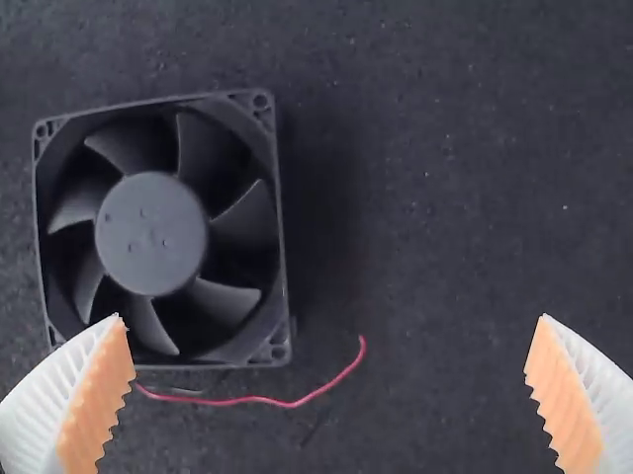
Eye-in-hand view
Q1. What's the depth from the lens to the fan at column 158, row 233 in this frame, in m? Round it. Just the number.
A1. 0.18

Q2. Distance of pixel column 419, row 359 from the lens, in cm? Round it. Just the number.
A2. 21

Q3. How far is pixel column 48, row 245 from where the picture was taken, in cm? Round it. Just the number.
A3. 18

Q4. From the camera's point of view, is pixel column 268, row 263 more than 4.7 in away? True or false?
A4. True.

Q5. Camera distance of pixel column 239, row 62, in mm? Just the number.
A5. 202

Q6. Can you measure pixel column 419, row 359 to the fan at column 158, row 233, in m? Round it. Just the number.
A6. 0.11

